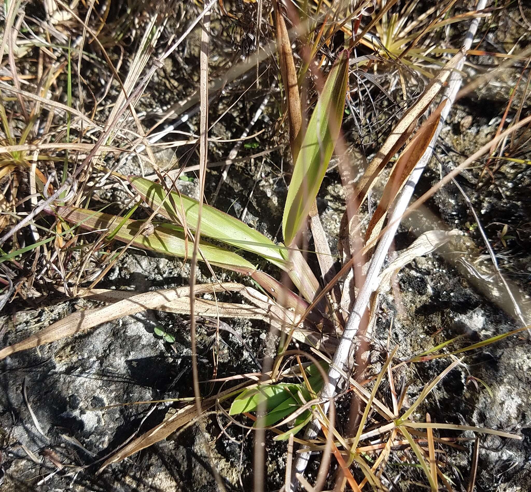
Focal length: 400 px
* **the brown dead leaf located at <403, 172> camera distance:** 0.20 m.
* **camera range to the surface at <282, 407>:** 0.18 m.
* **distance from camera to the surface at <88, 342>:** 0.21 m.
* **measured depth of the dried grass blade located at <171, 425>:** 0.18 m.
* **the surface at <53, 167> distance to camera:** 0.22 m.
